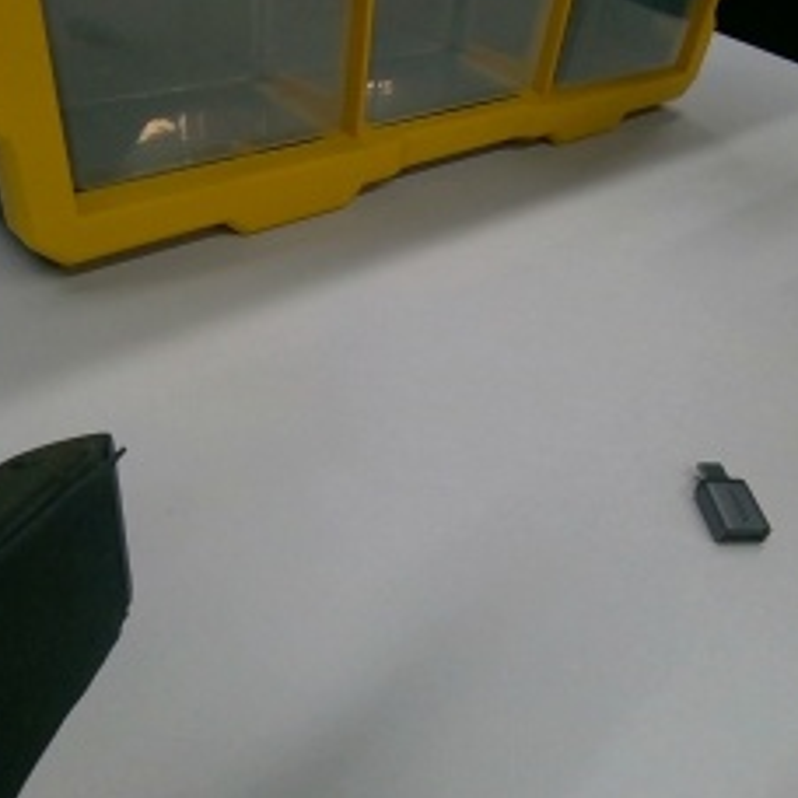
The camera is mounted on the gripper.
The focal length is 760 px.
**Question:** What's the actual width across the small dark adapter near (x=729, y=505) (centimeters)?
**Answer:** 1.6

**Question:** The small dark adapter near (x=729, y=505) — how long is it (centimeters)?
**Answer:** 2.5

